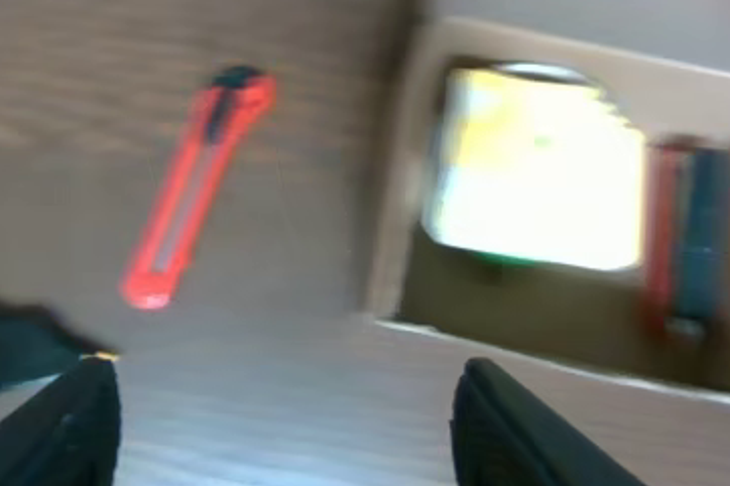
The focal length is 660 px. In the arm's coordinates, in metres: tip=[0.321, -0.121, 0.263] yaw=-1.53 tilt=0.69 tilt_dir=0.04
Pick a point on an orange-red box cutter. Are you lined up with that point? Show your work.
Orange-red box cutter: pixel (198, 190)
Where the gripper would land if lowered straight down: (275, 341)
Gap right in the image ≈ -0.046 m
Gap up in the image ≈ 0.084 m
Image right, in the arm's axes = (cos(yaw), sin(yaw)) = (cos(-1.53), sin(-1.53)) = (0.041, -0.999)
Image up, in the arm's axes = (-sin(yaw), cos(yaw)) = (0.999, 0.041)
Move = gap right × image right + gap up × image up = -0.046 × (0.041, -0.999) + 0.084 × (0.999, 0.041) = (0.082, 0.049) m
Target = tip + move = (0.321, -0.121) + (0.082, 0.049) = (0.403, -0.072) m
Distance to move = √(0.082² + 0.049²) = 0.096 m
Lined up (within 0.02 m)? 0.096 ≥ 0.02, so no
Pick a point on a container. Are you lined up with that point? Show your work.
Container: pixel (579, 349)
Where the gripper would land if lowered straight down: (275, 341)
Gap right in the image ≈ 0.166 m
Gap up in the image ≈ -0.002 m
Image right, in the arm's axes = (cos(yaw), sin(yaw)) = (cos(-1.53), sin(-1.53)) = (0.041, -0.999)
Image up, in the arm's axes = (-sin(yaw), cos(yaw)) = (0.999, 0.041)
Move = gap right × image right + gap up × image up = 0.166 × (0.041, -0.999) + (-0.002) × (0.999, 0.041) = (0.005, -0.166) m
Target = tip + move = (0.321, -0.121) + (0.005, -0.166) = (0.326, -0.287) m
Distance to move = √(0.005² + (-0.166)²) = 0.166 m
Lined up (within 0.02 m)? 0.166 ≥ 0.02, so no
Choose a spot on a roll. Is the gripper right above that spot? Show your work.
Roll: pixel (539, 184)
Where the gripper would land if lowered straight down: (275, 341)
Gap right in the image ≈ 0.110 m
Gap up in the image ≈ 0.069 m
Image right, in the arm's axes = (cos(yaw), sin(yaw)) = (cos(-1.53), sin(-1.53)) = (0.041, -0.999)
Image up, in the arm's axes = (-sin(yaw), cos(yaw)) = (0.999, 0.041)
Move = gap right × image right + gap up × image up = 0.110 × (0.041, -0.999) + 0.069 × (0.999, 0.041) = (0.073, -0.107) m
Target = tip + move = (0.321, -0.121) + (0.073, -0.107) = (0.394, -0.228) m
Distance to move = √(0.073² + (-0.107)²) = 0.130 m
Lined up (within 0.02 m)? 0.130 ≥ 0.02, so no
